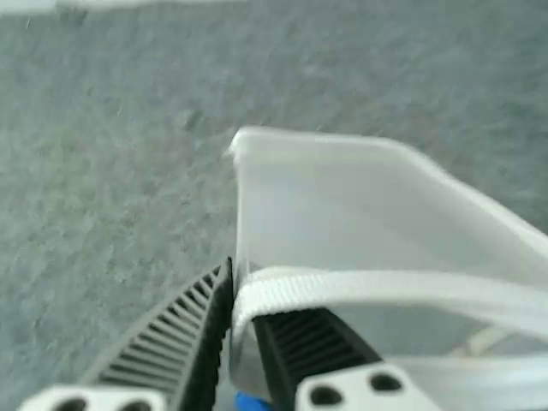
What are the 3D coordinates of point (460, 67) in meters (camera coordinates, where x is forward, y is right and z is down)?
(0.360, 0.173, -0.132)

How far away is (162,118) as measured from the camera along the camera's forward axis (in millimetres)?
354

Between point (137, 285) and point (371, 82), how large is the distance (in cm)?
26.7

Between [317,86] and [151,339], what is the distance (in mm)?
318

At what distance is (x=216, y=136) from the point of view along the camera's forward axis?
339 millimetres

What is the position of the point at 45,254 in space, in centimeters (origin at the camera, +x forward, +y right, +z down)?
(28.8, -16.9, 3.4)

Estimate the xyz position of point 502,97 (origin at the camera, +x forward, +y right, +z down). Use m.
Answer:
(0.339, 0.200, -0.098)

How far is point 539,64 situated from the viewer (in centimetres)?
35.1

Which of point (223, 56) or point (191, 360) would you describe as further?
point (223, 56)

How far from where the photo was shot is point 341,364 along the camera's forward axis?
3.24 inches

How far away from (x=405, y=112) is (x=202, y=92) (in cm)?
18.7

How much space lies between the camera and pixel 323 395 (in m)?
0.073

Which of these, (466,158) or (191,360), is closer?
(191,360)

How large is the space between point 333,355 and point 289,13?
0.415m

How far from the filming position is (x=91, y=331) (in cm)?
25.7

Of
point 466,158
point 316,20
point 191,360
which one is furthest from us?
point 316,20

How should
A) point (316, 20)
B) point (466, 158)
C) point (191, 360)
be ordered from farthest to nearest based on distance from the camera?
1. point (316, 20)
2. point (466, 158)
3. point (191, 360)

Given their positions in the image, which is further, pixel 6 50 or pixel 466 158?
pixel 6 50

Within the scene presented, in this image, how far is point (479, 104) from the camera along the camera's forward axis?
33.7 centimetres

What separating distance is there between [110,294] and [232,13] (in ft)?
1.061

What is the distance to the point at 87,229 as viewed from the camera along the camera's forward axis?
0.978ft

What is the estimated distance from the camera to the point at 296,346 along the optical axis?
0.291 feet

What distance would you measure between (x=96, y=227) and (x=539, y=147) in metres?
0.354
